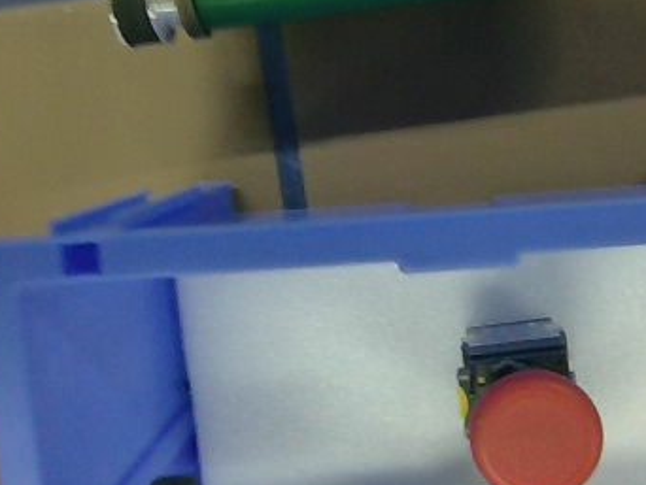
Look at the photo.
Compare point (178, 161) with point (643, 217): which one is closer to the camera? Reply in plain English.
Should be point (643, 217).
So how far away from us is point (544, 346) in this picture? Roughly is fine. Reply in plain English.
It's about 0.32 meters away.
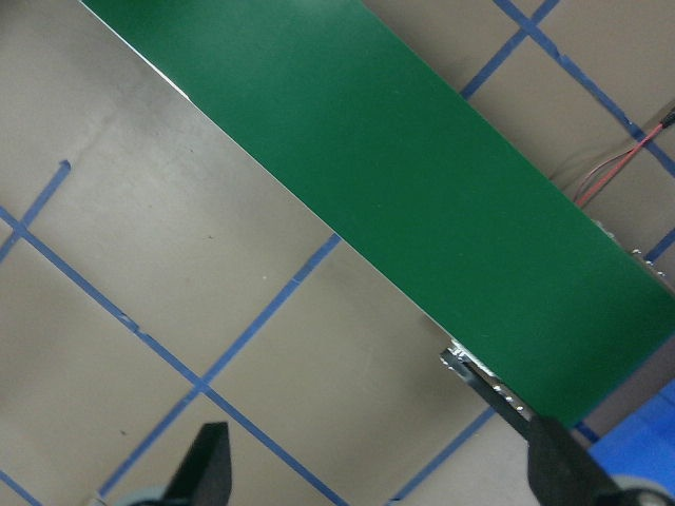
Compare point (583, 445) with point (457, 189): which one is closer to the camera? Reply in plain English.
Should be point (457, 189).
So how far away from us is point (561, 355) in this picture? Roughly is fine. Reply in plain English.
It's about 0.42 meters away.
